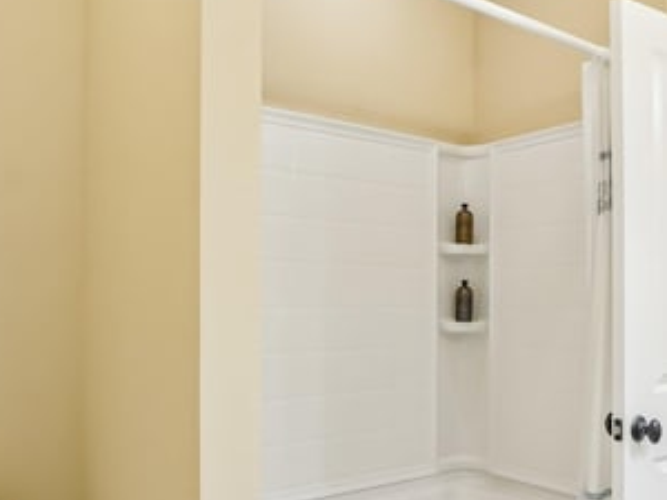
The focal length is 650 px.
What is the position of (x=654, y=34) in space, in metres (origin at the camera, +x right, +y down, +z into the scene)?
(0.90, -0.60, 1.84)

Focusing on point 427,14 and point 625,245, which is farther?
point 427,14

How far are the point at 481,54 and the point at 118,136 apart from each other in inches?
72.6

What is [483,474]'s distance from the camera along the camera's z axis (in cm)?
268

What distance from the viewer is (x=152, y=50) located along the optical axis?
1.49m

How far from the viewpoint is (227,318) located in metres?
1.23

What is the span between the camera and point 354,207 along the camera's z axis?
2522 millimetres

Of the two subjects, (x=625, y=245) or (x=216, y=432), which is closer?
(x=216, y=432)

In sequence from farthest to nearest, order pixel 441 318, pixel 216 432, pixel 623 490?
pixel 441 318 → pixel 623 490 → pixel 216 432

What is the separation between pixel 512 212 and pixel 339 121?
79 cm

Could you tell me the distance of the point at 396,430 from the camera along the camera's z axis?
258 cm

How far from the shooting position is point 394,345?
260 centimetres

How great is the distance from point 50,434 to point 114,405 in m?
0.35

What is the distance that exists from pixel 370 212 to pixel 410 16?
885 mm

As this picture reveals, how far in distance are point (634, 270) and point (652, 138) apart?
0.38m

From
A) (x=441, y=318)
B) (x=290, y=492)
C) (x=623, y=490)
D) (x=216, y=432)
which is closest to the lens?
(x=216, y=432)

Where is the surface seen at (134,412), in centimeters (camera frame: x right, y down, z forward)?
(-46, 38, 152)

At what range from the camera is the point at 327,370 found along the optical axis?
2430 mm

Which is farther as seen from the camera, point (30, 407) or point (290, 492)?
point (290, 492)

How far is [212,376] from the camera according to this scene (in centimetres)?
120

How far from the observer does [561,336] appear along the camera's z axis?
2442 millimetres

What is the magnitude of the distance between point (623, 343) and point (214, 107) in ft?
3.96

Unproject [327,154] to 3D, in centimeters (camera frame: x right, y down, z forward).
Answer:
(-1, -35, 247)
